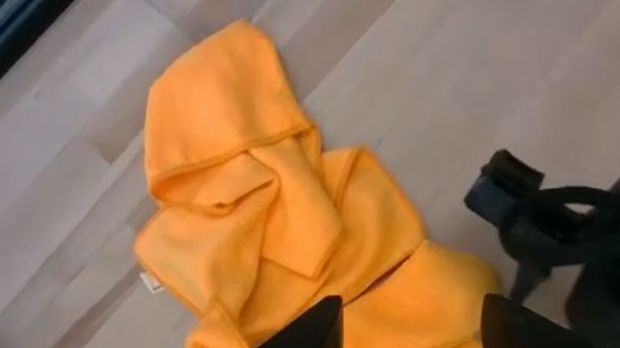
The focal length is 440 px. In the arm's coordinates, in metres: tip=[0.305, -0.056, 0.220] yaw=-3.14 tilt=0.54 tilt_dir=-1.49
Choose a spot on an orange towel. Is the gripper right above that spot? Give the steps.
Orange towel: at (284, 228)
Spot straight below the gripper: (396, 325)
Offset right in the picture ≈ -0.084 m
Offset up in the picture ≈ 0.074 m
Picture right, in the arm's axes = (cos(yaw), sin(yaw)) = (cos(-3.14), sin(-3.14)) = (-1.000, -0.002)
Picture up, in the arm's axes = (-sin(yaw), cos(yaw)) = (0.002, -1.000)
Move = offset right × picture right + offset up × picture up = -0.084 × (-1.000, -0.002) + 0.074 × (0.002, -1.000) = (0.084, -0.074) m
New position = tip + move = (0.305, -0.056) + (0.084, -0.074) = (0.389, -0.130) m
Length of the move = √(0.084² + (-0.074)²) = 0.112 m
Lined up (within 0.02 m)? 0.112 ≥ 0.02, so no
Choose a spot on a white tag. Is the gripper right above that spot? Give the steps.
White tag: at (148, 279)
Spot straight below the gripper: (396, 325)
Offset right in the picture ≈ -0.202 m
Offset up in the picture ≈ 0.038 m
Picture right, in the arm's axes = (cos(yaw), sin(yaw)) = (cos(-3.14), sin(-3.14)) = (-1.000, -0.002)
Picture up, in the arm's axes = (-sin(yaw), cos(yaw)) = (0.002, -1.000)
Move = offset right × picture right + offset up × picture up = -0.202 × (-1.000, -0.002) + 0.038 × (0.002, -1.000) = (0.202, -0.038) m
New position = tip + move = (0.305, -0.056) + (0.202, -0.038) = (0.507, -0.094) m
Length of the move = √(0.202² + (-0.038)²) = 0.206 m
Lined up (within 0.02 m)? 0.206 ≥ 0.02, so no
